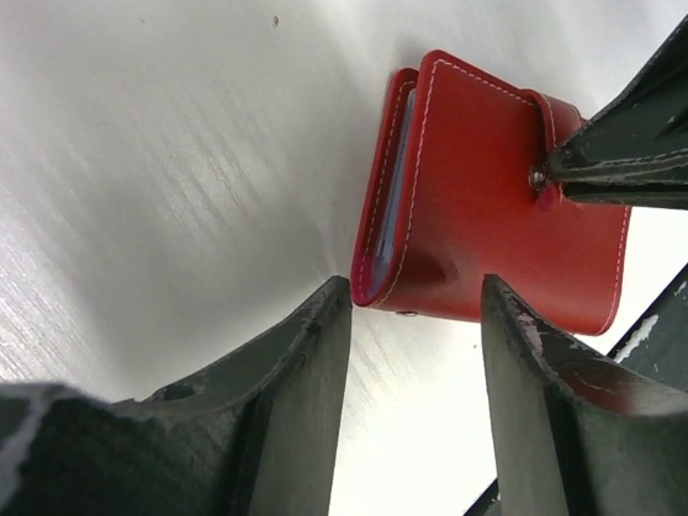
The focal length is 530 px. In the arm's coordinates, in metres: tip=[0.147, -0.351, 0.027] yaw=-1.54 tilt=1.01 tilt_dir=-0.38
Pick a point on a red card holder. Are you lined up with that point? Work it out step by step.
Red card holder: at (458, 225)
Where the gripper would land, going straight down: (411, 287)
Gap right in the image ≈ 0.016 m
Gap up in the image ≈ 0.018 m
Image right, in the arm's axes = (cos(yaw), sin(yaw)) = (cos(-1.54), sin(-1.54)) = (0.031, -1.000)
Image up, in the arm's axes = (-sin(yaw), cos(yaw)) = (1.000, 0.031)
Move = gap right × image right + gap up × image up = 0.016 × (0.031, -1.000) + 0.018 × (1.000, 0.031) = (0.018, -0.015) m
New position = tip + move = (0.147, -0.351) + (0.018, -0.015) = (0.165, -0.366) m
Length of the move = √(0.018² + (-0.015)²) = 0.023 m
Lined up (within 0.02 m)? 0.023 ≥ 0.02, so no
